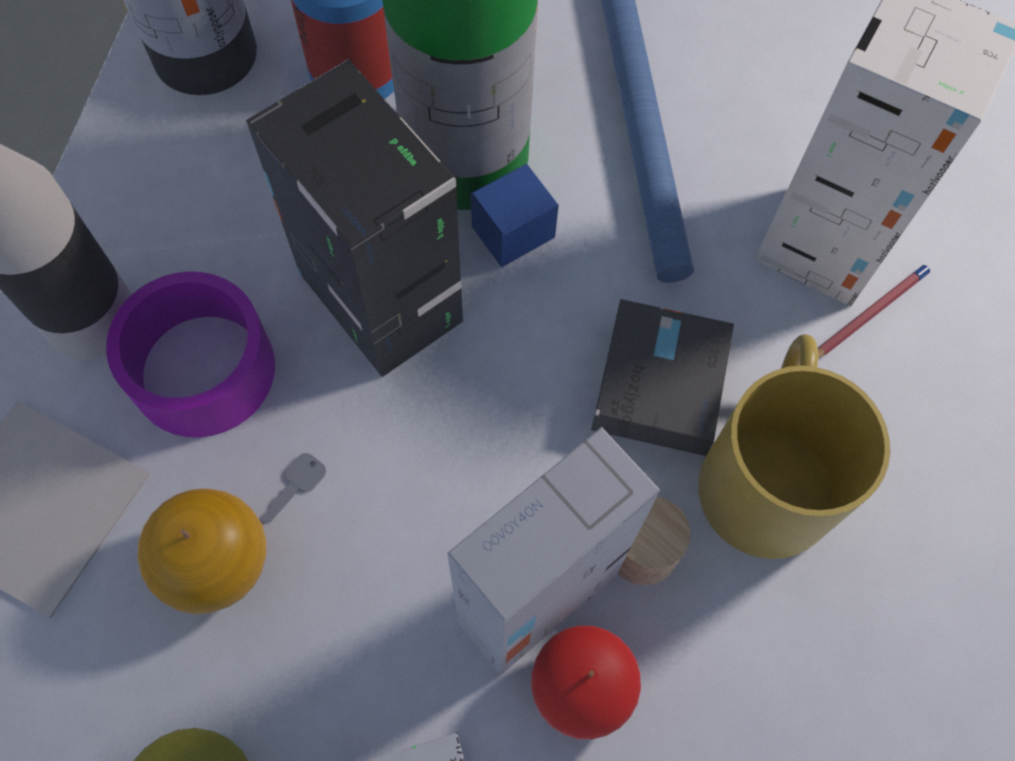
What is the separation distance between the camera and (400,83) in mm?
631

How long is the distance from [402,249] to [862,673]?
357 mm

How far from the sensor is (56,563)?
0.625m

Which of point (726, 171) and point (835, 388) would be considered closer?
point (835, 388)

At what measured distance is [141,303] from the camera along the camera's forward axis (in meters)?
0.644

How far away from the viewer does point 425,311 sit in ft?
2.103

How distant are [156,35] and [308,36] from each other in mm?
102

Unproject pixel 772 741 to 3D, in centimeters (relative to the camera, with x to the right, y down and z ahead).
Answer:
(14.9, 20.3, 59.5)

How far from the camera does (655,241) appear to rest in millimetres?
696

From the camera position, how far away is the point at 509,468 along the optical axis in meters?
0.655

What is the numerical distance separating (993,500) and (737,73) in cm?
34.8

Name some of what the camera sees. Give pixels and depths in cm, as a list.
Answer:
- block (514, 215): 67.4 cm

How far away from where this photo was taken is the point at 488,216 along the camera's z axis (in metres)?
0.675

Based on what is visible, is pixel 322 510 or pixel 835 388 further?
pixel 322 510

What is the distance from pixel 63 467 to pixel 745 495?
1.338ft

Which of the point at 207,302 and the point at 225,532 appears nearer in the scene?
the point at 225,532

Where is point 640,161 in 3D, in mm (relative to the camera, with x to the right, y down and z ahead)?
(91, -149, 719)

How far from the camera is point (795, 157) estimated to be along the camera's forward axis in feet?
2.449
